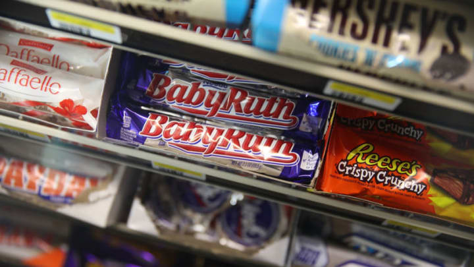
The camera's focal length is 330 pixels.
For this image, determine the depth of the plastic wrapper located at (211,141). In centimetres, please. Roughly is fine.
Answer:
About 29 centimetres.
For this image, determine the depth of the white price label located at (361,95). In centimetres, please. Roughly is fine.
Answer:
About 22 centimetres.
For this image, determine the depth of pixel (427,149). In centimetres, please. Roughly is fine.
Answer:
About 30 centimetres.
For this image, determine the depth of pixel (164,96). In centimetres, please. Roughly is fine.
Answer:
About 31 centimetres.
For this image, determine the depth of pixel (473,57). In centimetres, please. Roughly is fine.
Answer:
About 20 centimetres.
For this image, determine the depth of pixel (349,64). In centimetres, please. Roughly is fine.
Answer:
About 21 centimetres.
